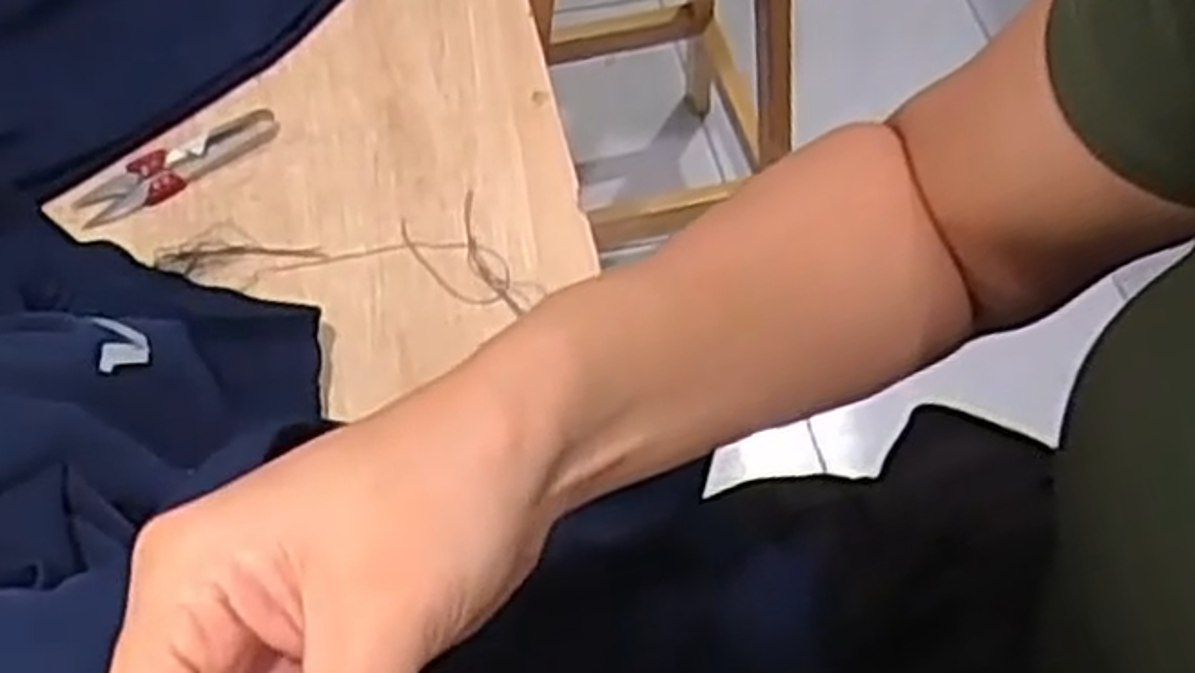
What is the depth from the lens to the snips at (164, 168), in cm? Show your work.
Opposite edges: (77, 209), (272, 112)
True size across the line of sight: about 10.6 cm
Size in the image = sqrt((272 - 77)^2 + (209 - 112)^2) = 218 px
Focal length: about 1280 px
Depth = focal length * true size / size in the image = 1280 * 10.6 / 218 = 62.2 cm
